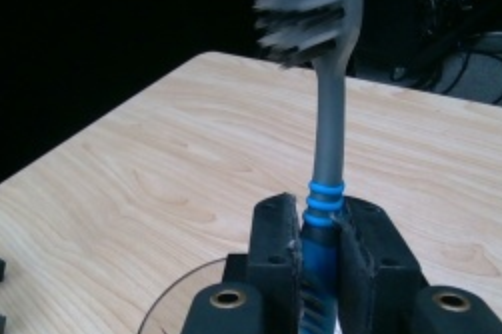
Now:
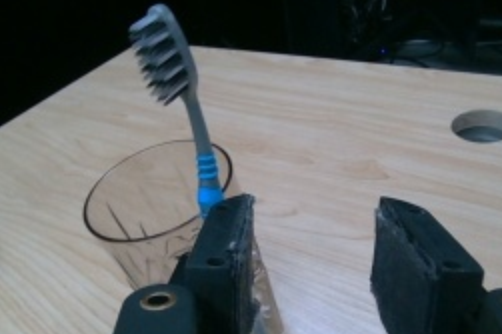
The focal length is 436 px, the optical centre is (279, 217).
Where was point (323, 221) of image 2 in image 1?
hidden
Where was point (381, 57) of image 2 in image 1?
[456, 50]
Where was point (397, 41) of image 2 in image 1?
[476, 32]
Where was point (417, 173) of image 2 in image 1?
out of view
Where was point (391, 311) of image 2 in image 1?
on the gripper
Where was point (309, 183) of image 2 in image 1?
hidden
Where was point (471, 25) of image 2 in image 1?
out of view
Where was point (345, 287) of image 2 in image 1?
out of view
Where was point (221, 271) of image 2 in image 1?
on the gripper
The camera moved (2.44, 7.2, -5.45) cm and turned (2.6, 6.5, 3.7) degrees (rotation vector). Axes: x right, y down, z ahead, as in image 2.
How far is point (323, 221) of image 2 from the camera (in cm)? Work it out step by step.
Match in image 1: hidden, so can't triangulate
Depth ≈ 32.0 cm
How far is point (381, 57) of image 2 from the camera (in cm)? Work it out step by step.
Match in image 1: (456, 50)
Lens distortion: small
Corrected for the turn = (456, 50) rotated by (-2.6, -6.5, -3.7) degrees = (389, 69)
Parallax in y = 69 - 57 = 12 px
Pixels from centre = 69 - 217 = -148 px
Depth = (focal length * move down - pixels from centre * move ahead) / parallax = (436 * 7.2 - (-148) * (-5.45)) / 12 = (3139.2 - 806.6) / 12 = 2332.6 / 12 = 194.4 cm
